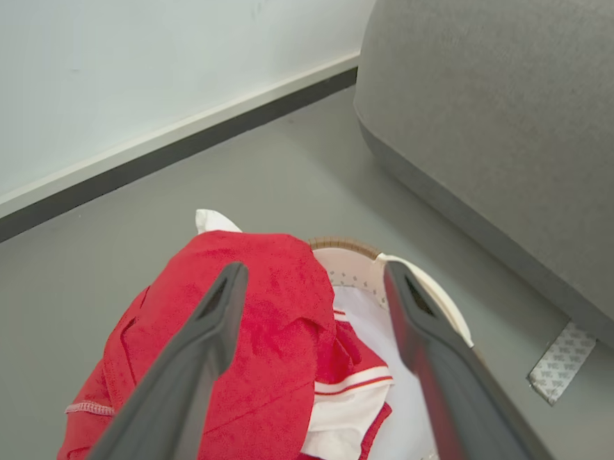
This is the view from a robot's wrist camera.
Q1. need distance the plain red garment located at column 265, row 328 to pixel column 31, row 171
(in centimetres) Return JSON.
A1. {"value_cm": 45.6}

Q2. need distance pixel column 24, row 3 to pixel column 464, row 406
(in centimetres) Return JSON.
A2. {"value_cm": 54.9}

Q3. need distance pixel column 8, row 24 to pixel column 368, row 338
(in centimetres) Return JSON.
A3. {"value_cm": 54.0}

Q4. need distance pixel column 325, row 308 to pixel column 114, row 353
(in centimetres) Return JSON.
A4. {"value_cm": 18.1}

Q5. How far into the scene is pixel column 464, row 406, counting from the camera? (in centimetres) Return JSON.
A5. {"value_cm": 6.1}

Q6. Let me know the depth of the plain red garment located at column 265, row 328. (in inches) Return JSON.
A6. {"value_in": 11.2}

